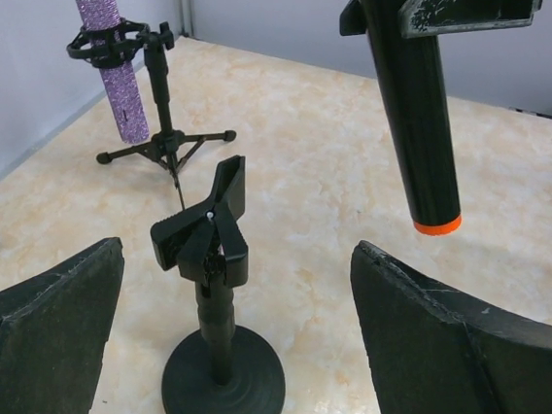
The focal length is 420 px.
| depth reading for the point at x=462, y=309 | 4 inches |
| depth reading for the point at x=390, y=230 | 20 inches |
| farther object (the point at x=427, y=327 | the point at x=222, y=44) | The point at x=222, y=44 |
| depth of the point at x=114, y=52 | 17 inches |
| camera-to-point at x=84, y=127 distance | 24 inches |
| the point at x=22, y=189 z-depth | 21 inches |
